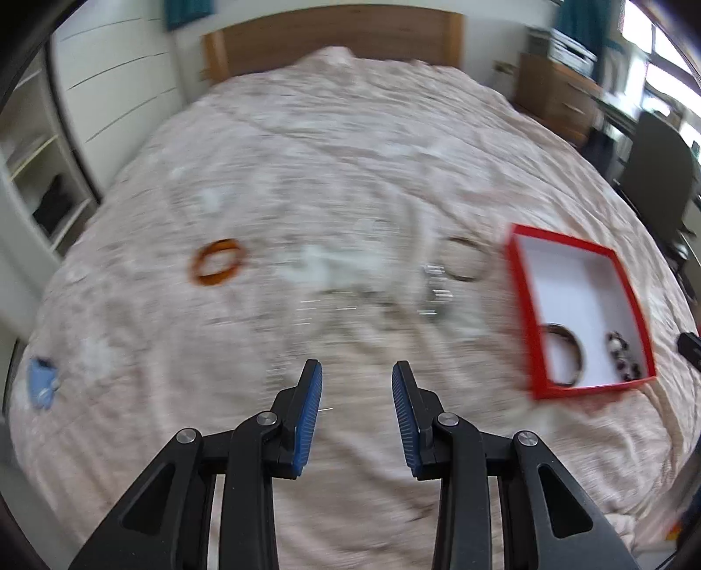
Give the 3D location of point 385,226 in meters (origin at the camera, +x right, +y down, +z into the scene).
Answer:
(0.037, -0.090, 0.329)

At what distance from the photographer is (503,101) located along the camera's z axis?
2.624 feet

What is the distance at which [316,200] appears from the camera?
1.189 feet

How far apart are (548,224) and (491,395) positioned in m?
0.306

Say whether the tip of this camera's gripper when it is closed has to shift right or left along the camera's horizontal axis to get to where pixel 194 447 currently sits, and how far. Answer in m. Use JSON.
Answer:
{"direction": "left", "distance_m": 0.045}

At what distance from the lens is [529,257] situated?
298 millimetres

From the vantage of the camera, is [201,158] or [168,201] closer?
[168,201]

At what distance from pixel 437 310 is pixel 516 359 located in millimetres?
96

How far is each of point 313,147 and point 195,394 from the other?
47.4 cm

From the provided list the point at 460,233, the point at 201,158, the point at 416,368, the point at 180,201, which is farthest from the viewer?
the point at 201,158

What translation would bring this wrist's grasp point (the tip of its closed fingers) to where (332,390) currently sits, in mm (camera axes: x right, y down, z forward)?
(-20, 44, 90)

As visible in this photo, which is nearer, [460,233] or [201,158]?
[460,233]

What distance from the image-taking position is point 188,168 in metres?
0.492

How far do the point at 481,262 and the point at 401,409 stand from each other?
0.258 meters

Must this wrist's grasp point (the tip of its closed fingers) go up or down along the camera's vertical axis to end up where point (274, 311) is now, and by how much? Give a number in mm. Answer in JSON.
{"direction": "up", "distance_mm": 21}

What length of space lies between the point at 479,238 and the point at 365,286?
0.169 m

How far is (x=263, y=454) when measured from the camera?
6.0 cm

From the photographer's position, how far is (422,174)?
0.396m

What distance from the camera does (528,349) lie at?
0.226 metres

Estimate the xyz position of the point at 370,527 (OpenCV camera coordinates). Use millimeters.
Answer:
(11, 182, 158)

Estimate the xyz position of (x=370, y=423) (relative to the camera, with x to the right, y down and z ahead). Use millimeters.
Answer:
(12, 102, 204)

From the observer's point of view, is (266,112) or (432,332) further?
(266,112)

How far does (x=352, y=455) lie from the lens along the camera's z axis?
0.191 m

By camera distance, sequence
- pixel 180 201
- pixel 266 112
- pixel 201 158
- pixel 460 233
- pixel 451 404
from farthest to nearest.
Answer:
pixel 266 112 → pixel 201 158 → pixel 180 201 → pixel 460 233 → pixel 451 404

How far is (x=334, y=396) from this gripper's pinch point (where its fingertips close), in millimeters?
101

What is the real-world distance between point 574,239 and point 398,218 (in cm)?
25.2

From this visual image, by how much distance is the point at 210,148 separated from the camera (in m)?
0.533
